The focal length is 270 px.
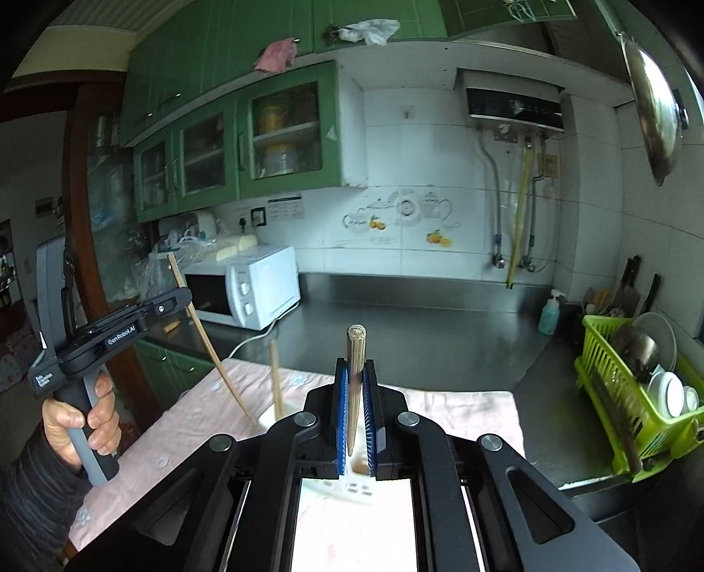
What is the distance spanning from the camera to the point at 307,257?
1173 millimetres

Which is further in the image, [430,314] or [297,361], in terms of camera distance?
[430,314]

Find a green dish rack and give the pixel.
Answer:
(634, 409)

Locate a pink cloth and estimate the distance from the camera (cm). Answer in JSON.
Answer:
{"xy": [453, 409], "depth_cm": 52.5}

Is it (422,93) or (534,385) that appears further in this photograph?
(422,93)

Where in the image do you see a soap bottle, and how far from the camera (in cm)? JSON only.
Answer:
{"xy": [549, 315], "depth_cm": 77.0}

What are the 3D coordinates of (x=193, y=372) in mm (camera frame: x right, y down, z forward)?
(-601, 280, 881)

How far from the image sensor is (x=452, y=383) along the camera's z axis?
631 mm

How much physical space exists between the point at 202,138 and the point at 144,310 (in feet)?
3.158

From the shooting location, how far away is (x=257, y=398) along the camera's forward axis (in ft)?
1.933

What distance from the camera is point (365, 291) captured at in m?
1.130

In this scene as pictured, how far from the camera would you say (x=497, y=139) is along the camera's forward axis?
76.8cm

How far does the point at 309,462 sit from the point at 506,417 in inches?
22.38

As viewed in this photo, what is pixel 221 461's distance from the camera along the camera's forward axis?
0.184ft

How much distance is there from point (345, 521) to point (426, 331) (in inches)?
26.78

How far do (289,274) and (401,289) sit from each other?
1.500ft

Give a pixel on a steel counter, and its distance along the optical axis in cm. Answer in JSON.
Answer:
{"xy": [418, 325], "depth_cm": 93.3}

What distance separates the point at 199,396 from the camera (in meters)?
0.585

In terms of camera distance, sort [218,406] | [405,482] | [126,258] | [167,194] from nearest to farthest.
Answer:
[405,482]
[218,406]
[167,194]
[126,258]

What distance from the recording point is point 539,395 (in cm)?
52.9

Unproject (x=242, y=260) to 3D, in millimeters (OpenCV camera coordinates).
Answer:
(-390, -141, 915)

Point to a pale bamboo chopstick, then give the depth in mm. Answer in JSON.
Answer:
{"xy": [355, 352], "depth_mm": 107}
